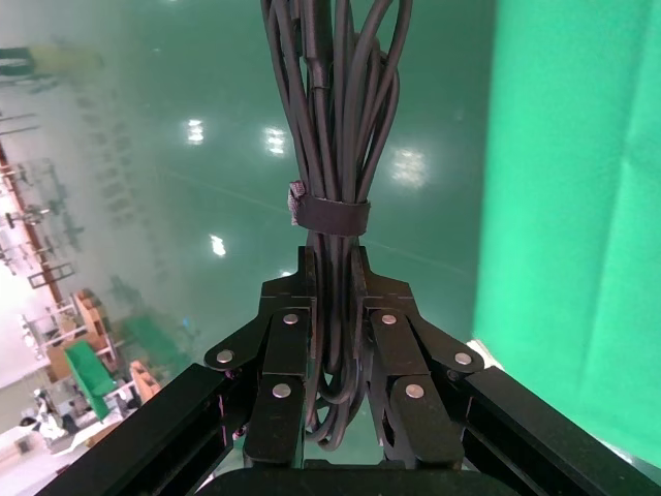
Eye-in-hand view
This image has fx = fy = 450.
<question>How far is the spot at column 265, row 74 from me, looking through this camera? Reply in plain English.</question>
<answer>Close to 622mm.</answer>
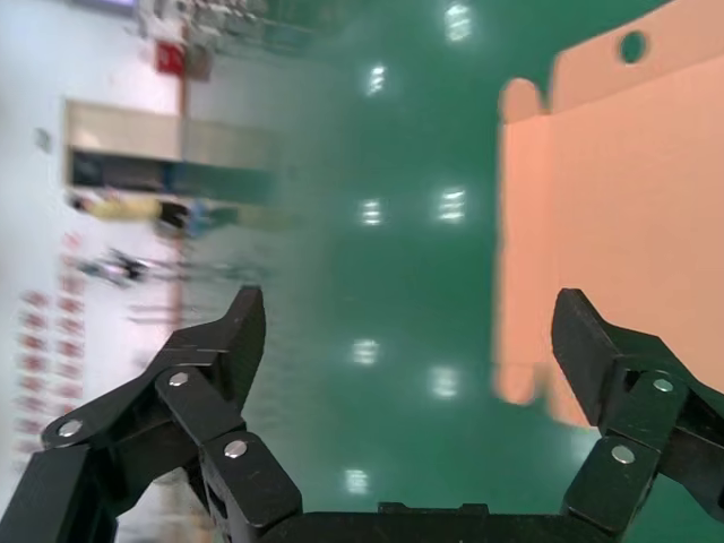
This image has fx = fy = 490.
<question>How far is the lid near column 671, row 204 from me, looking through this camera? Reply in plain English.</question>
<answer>Close to 343mm.</answer>
